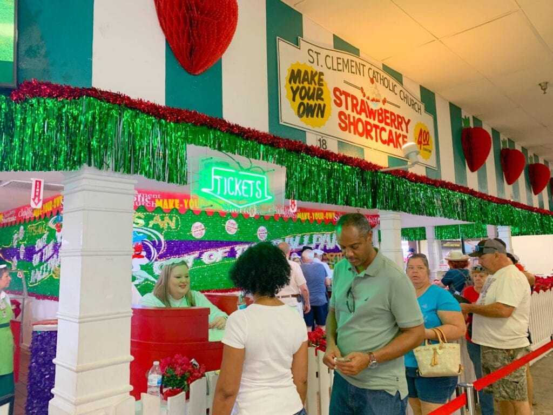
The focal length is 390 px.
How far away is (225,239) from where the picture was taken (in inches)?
271

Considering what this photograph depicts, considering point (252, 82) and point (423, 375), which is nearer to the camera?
point (423, 375)

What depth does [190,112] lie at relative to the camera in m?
2.39

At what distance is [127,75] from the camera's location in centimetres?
234

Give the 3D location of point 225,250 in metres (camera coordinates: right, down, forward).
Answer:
(-0.91, 0.77, 6.86)

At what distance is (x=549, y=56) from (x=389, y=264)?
4.45 m

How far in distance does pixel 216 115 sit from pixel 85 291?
149cm

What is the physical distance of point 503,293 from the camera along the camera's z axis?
9.08ft

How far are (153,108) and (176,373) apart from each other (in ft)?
4.84

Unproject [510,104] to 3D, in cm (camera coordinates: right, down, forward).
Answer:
(372, -164, 613)

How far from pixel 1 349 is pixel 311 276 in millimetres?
4418

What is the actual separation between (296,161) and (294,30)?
133cm

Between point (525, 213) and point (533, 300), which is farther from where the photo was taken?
point (525, 213)

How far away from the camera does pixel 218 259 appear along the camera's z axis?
22.1ft

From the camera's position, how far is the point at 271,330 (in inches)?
59.4

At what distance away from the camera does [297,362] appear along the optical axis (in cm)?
164

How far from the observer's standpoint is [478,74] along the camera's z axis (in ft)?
16.5

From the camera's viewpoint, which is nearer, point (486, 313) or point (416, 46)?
point (486, 313)

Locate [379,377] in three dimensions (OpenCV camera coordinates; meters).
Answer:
(0.46, 0.76, 1.71)

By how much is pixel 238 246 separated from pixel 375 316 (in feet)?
17.8

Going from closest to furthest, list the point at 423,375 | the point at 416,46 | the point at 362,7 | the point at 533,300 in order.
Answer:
the point at 423,375 < the point at 362,7 < the point at 416,46 < the point at 533,300

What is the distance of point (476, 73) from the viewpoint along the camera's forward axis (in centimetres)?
500

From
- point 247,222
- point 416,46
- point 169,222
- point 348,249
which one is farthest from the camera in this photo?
point 247,222
